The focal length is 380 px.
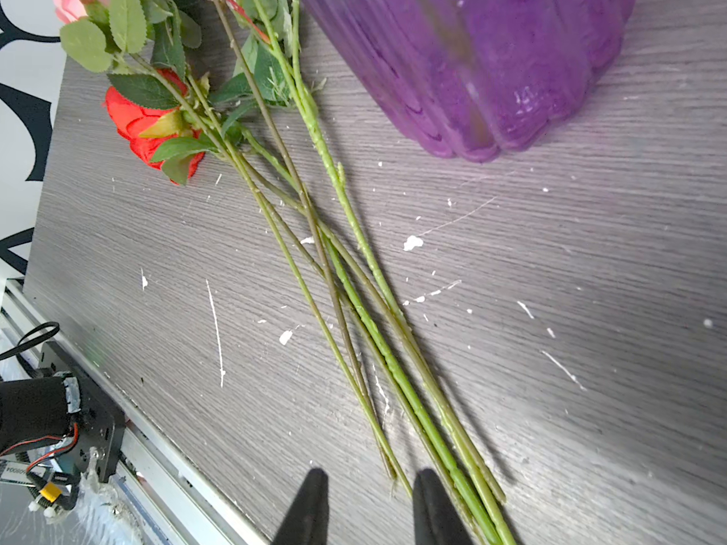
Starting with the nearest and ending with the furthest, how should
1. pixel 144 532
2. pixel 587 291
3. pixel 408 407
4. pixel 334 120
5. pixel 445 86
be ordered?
pixel 445 86 < pixel 587 291 < pixel 408 407 < pixel 334 120 < pixel 144 532

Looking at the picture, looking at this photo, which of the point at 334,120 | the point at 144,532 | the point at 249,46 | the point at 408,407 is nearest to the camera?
the point at 408,407

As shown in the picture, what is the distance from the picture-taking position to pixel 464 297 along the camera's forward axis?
0.19m

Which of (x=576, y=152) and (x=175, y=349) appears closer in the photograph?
(x=576, y=152)

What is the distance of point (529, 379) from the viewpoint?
0.17 metres

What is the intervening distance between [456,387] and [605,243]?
0.292 feet

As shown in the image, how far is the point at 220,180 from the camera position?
0.31 meters

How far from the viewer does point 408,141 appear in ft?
0.69

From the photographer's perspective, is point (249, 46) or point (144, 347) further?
point (144, 347)

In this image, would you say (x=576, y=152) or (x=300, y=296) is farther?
(x=300, y=296)

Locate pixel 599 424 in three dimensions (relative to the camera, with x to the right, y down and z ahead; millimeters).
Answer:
(94, 57, 150)

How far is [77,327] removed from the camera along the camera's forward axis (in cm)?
44.2

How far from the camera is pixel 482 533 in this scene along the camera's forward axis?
0.569ft

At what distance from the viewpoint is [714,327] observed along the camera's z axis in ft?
0.44

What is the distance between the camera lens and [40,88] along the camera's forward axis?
1.871 ft

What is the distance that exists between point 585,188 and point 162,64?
308 millimetres

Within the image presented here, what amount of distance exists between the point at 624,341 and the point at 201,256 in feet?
0.95

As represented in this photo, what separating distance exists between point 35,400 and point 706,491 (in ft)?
1.60

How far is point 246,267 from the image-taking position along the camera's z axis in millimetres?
282

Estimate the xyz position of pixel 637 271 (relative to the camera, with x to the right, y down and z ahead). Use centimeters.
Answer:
(10.7, 0.0, 14.7)

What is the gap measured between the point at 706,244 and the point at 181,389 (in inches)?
13.42

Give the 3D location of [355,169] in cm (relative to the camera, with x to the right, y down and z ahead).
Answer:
(-0.5, -5.8, 23.2)

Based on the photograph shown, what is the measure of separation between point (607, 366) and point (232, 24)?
34.6cm
